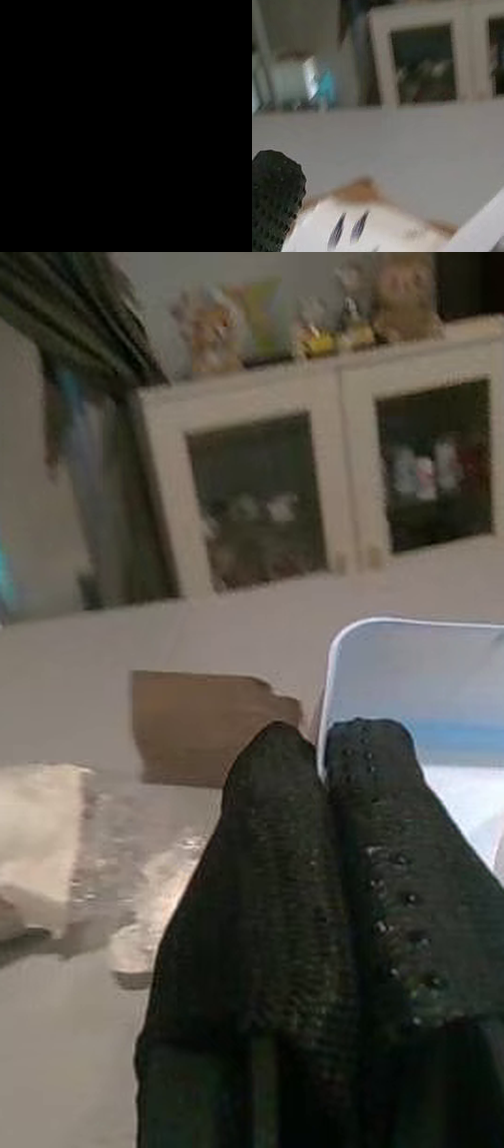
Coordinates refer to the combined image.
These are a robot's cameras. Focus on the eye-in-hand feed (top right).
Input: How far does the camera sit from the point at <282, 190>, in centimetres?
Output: 9.0 cm
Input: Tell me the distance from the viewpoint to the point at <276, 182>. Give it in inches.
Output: 3.4 in
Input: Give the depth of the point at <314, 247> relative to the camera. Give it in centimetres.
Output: 27.8 cm
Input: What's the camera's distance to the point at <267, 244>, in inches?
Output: 3.2 in
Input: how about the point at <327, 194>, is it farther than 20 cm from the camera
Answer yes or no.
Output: yes
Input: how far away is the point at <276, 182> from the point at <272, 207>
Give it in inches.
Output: 0.2 in
